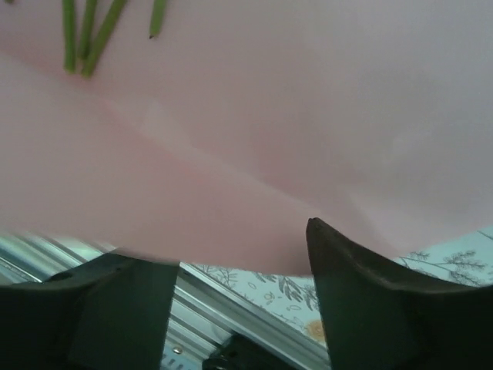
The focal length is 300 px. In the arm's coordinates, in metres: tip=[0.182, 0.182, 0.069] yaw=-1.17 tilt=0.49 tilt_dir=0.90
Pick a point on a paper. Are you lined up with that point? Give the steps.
Paper: at (266, 116)
Going straight down, the gripper lands at: (267, 177)
Gap right in the picture ≈ -0.001 m
Gap up in the picture ≈ 0.041 m
Picture right, in the arm's axes = (cos(yaw), sin(yaw)) = (cos(-1.17), sin(-1.17)) = (0.390, -0.921)
Picture up, in the arm's axes = (-sin(yaw), cos(yaw)) = (0.921, 0.390)
Move = gap right · picture right + gap up · picture up = -0.001 · (0.390, -0.921) + 0.041 · (0.921, 0.390) = (0.037, 0.017) m
New position = tip + move = (0.182, 0.182) + (0.037, 0.017) = (0.219, 0.199) m
Distance to move = √(0.037² + 0.017²) = 0.041 m
Lined up (within 0.02 m)? 0.041 ≥ 0.02, so no
